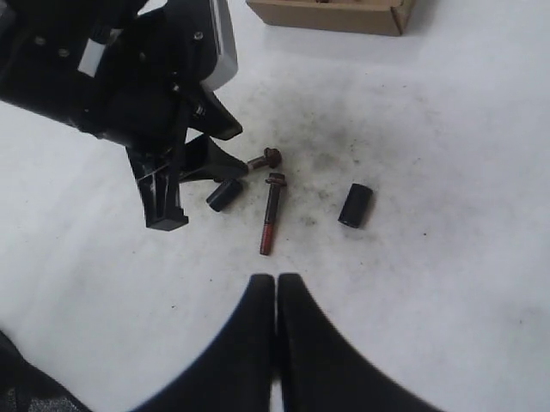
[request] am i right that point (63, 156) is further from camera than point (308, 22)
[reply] yes
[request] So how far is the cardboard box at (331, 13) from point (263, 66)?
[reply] 3.6 inches
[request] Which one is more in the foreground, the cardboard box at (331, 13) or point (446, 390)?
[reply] point (446, 390)
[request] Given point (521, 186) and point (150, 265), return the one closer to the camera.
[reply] point (521, 186)
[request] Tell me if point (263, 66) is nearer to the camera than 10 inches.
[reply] no
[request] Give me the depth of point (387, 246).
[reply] 13.1 inches
